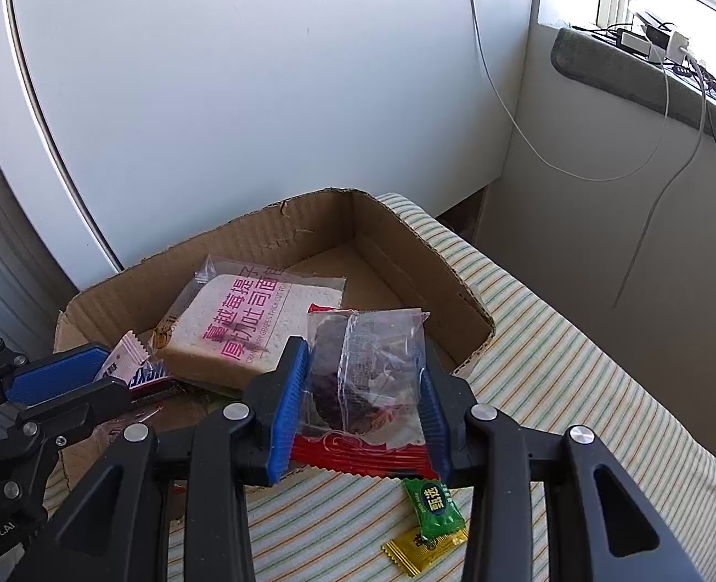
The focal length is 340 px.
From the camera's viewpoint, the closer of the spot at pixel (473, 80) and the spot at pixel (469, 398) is the spot at pixel (469, 398).
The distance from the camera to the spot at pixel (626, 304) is 0.460 m.
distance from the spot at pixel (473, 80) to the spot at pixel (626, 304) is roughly 0.456 m
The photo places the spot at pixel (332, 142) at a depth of 0.300 m.
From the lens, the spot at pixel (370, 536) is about 0.157 m away.
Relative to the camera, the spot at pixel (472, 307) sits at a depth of 0.186 m.
